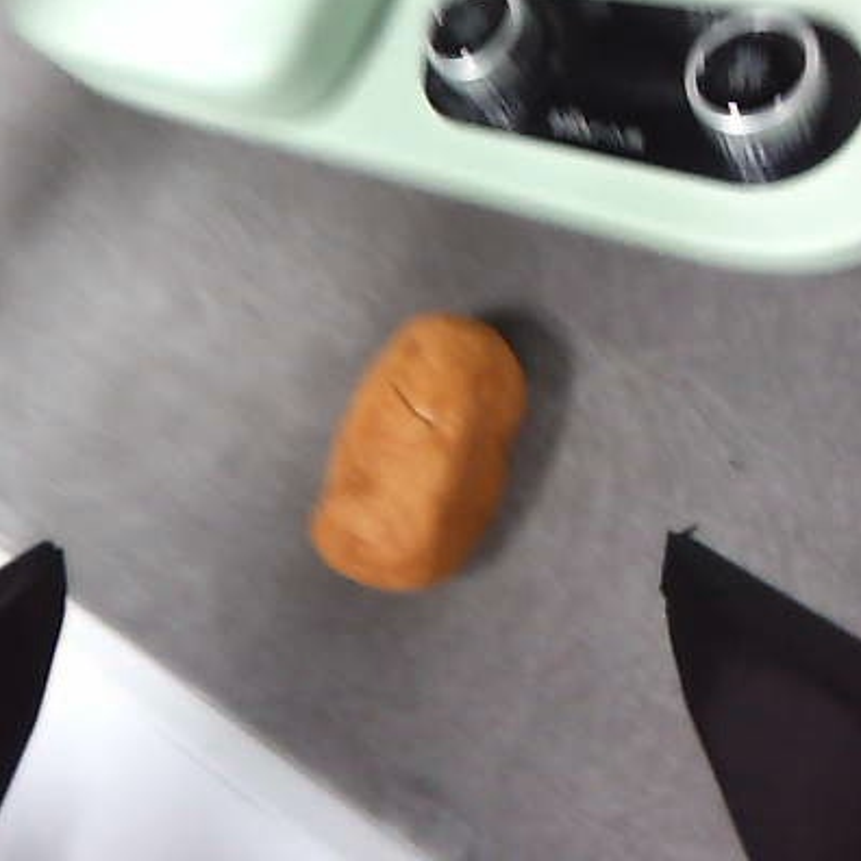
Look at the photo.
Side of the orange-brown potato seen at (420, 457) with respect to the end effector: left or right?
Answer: From what I can see, right.
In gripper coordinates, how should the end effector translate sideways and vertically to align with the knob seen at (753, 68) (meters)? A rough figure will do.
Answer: Move the gripper 0.10 m to the right and 0.04 m up.
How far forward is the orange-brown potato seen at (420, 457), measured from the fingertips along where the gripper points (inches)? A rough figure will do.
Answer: About 6 in.
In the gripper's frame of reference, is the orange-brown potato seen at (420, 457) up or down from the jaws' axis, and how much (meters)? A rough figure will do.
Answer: It's 0.07 m down.
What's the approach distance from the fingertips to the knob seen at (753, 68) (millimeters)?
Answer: Looks like 157 mm.
